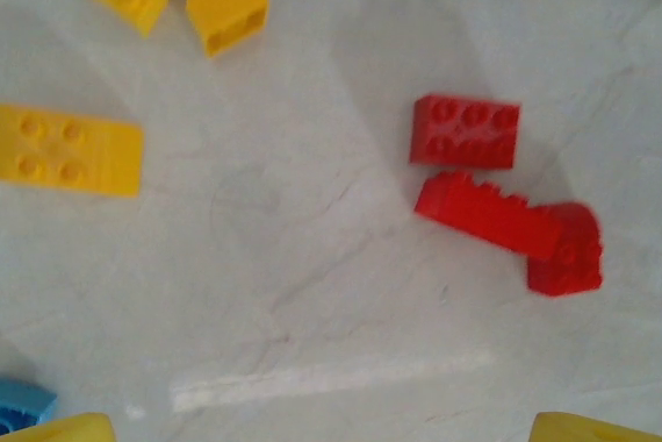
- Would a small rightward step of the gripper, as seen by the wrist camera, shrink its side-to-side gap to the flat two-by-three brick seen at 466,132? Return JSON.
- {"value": "yes"}
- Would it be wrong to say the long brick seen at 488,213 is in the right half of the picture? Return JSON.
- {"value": "no"}
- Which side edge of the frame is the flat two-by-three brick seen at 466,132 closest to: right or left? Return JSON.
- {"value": "right"}
